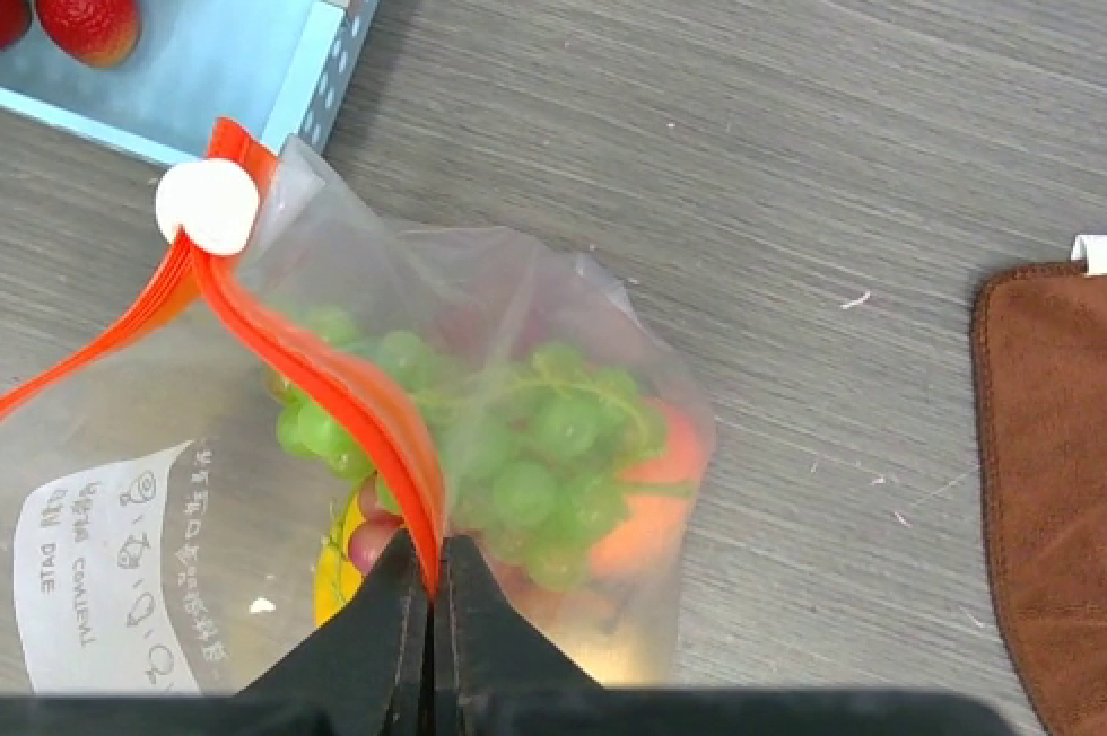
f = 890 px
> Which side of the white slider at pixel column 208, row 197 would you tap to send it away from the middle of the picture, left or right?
right
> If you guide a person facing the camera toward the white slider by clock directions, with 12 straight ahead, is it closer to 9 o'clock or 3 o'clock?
3 o'clock
